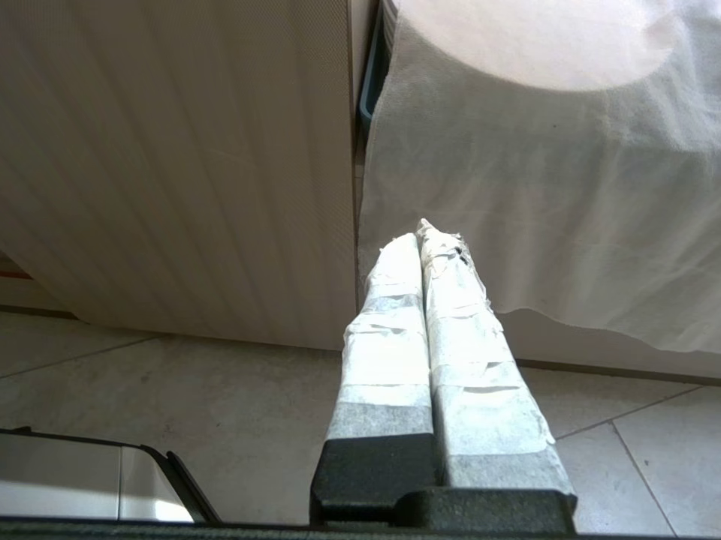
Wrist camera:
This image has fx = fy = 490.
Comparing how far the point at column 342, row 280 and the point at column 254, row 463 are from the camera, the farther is the point at column 254, row 463.
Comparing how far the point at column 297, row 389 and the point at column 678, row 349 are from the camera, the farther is the point at column 297, row 389.
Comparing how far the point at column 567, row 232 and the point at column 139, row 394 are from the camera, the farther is the point at column 139, row 394.
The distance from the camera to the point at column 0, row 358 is 0.737m.
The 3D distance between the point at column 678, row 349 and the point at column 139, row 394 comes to 0.716m.
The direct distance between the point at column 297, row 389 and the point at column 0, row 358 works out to 0.454m.
